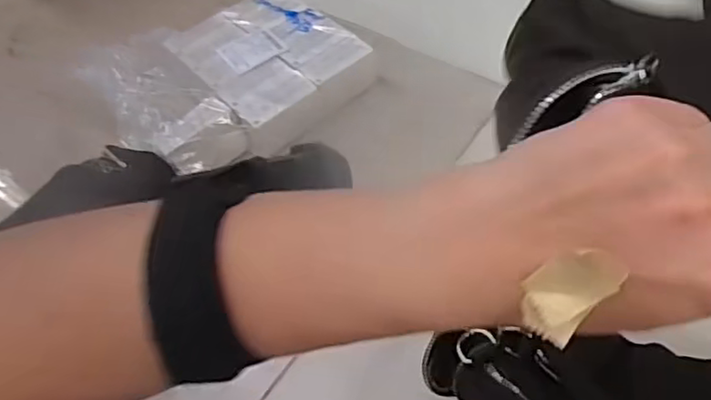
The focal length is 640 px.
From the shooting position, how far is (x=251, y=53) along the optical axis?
76.9 centimetres

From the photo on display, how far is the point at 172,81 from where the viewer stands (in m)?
0.77

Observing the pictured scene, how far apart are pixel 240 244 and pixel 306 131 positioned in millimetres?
532

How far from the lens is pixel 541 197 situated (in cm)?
19.5

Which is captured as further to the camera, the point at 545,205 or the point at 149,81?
the point at 149,81

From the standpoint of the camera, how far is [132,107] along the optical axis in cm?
73.8

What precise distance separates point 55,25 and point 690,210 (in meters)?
0.98

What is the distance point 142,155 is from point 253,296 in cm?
51.1

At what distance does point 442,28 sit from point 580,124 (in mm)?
629

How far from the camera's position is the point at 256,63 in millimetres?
762

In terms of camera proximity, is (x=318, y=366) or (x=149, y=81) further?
(x=149, y=81)

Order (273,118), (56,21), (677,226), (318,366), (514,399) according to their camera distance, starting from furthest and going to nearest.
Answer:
(56,21) > (273,118) > (318,366) > (514,399) > (677,226)

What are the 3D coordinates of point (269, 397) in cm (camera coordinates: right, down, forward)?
(-7.3, 16.9, 58.4)

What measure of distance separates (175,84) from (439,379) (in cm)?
49.0

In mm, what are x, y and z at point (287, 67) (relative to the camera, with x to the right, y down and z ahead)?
(-78, -155, 752)

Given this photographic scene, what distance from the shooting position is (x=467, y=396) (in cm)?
44.7

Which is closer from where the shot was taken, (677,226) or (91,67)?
(677,226)

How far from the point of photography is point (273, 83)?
73.8 centimetres

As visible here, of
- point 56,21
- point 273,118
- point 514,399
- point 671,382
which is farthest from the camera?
point 56,21

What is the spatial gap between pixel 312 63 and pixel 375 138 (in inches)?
4.83

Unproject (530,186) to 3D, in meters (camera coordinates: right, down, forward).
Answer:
(0.055, -0.004, 0.199)

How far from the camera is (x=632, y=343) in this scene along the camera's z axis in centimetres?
52.8

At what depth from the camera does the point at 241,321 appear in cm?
20.7
